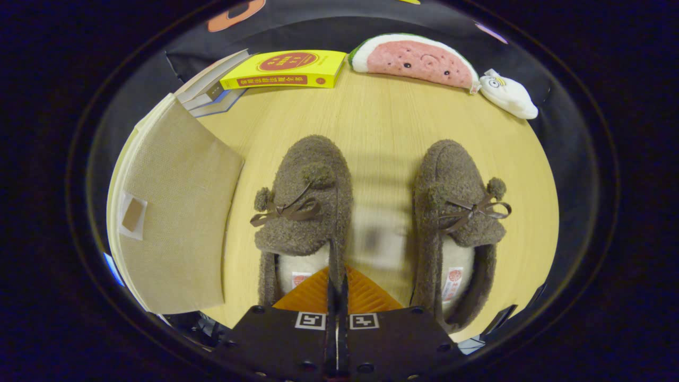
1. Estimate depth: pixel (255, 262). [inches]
Around 6.7 in
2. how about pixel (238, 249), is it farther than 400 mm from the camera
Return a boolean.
False
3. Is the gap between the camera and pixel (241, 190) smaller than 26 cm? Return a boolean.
True
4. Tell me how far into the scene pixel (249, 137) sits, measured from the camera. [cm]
Around 23.8 cm
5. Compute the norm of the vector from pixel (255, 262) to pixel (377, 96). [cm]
Around 35.9 cm
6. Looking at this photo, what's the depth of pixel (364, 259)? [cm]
Around 16.9 cm
